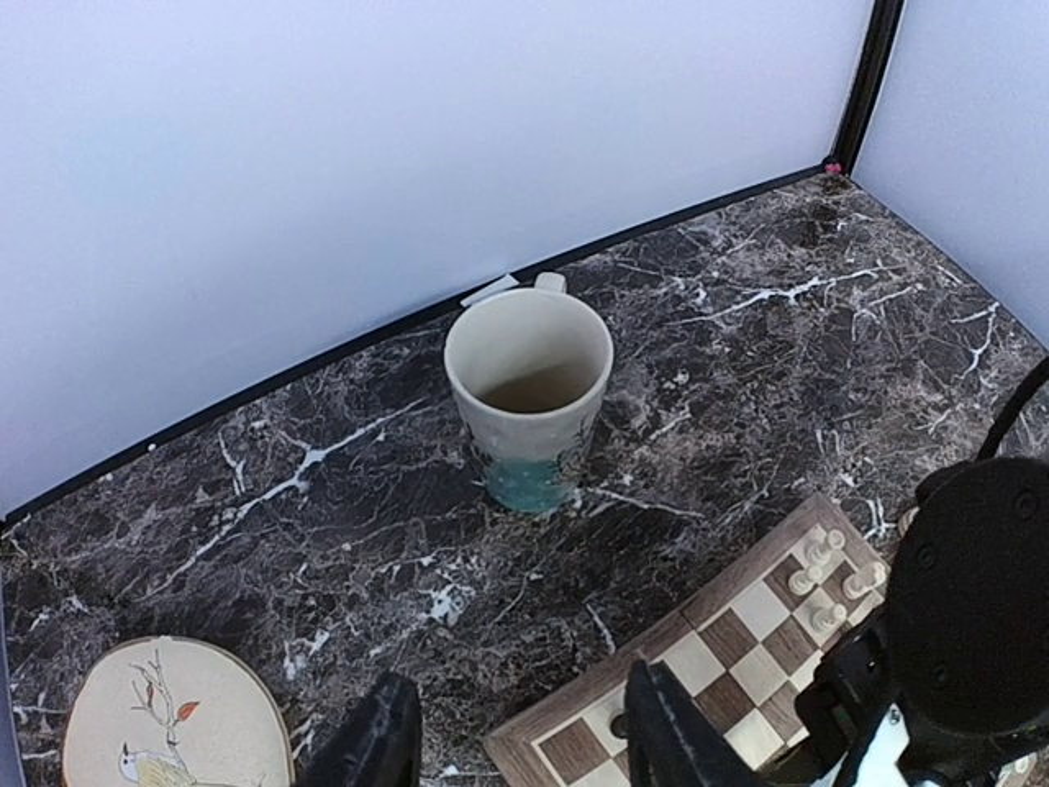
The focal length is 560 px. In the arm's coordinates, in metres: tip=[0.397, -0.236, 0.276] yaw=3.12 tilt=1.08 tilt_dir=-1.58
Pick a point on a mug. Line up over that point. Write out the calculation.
Mug: pixel (530, 351)
Going straight down, the gripper lands at: (532, 746)
Gap right in the image ~ 0.003 m
Gap up in the image ~ 0.230 m
Image right, in the arm's axes = (cos(yaw), sin(yaw)) = (cos(3.12), sin(3.12)) = (-1.000, 0.022)
Image up, in the arm's axes = (-sin(yaw), cos(yaw)) = (-0.022, -1.000)
Move = gap right * image right + gap up * image up = 0.003 * (-1.000, 0.022) + 0.230 * (-0.022, -1.000) = (-0.008, -0.230) m
Target = tip + move = (0.397, -0.236) + (-0.008, -0.230) = (0.389, -0.466) m
Distance to move = sqrt((-0.008)**2 + (-0.230)**2) = 0.230 m
Lined up before moving (within 0.02 m)? 0.230 >= 0.02, so no
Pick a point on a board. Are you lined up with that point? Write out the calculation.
Board: pixel (741, 643)
Going straight down, the gripper lands at: (532, 746)
Gap right in the image ~ 0.130 m
Gap up in the image ~ 0.053 m
Image right, in the arm's axes = (cos(yaw), sin(yaw)) = (cos(3.12), sin(3.12)) = (-1.000, 0.022)
Image up, in the arm's axes = (-sin(yaw), cos(yaw)) = (-0.022, -1.000)
Move = gap right * image right + gap up * image up = 0.130 * (-1.000, 0.022) + 0.053 * (-0.022, -1.000) = (-0.131, -0.050) m
Target = tip + move = (0.397, -0.236) + (-0.131, -0.050) = (0.266, -0.286) m
Distance to move = sqrt((-0.131)**2 + (-0.050)**2) = 0.140 m
Lined up (within 0.02 m)? 0.140 >= 0.02, so no
